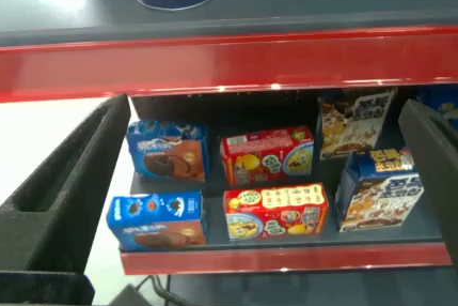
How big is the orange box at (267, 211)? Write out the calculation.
Physical span ≈ 15.0 cm
Opposite edges: (226, 215), (328, 207)
Span in pixels = √((328 - 226)² + (215 - 207)²) = 102 px
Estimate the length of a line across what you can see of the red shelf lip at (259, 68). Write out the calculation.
Physical span ≈ 4.1 cm
Opposite edges: (258, 34), (261, 90)
Span in pixels = √((261 - 258)² + (90 - 34)²) = 56 px
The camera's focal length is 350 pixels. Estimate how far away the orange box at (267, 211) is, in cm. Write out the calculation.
Distance = focal length · physical span / span in pixels = 350 · 15.0 / 102 = 51.5 cm
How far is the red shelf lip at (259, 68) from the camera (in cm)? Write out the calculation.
Distance = focal length · physical span / span in pixels = 350 · 4.1 / 56 = 25.6 cm
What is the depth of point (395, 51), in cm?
24.7
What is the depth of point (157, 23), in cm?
25.4
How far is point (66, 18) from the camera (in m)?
0.26
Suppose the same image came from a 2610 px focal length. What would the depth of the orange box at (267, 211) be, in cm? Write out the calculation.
Distance = focal length · physical span / span in pixels = 2610 · 15.0 / 102 = 383.8 cm
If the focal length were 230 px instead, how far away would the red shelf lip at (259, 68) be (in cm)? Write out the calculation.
Distance = focal length · physical span / span in pixels = 230 · 4.1 / 56 = 16.8 cm
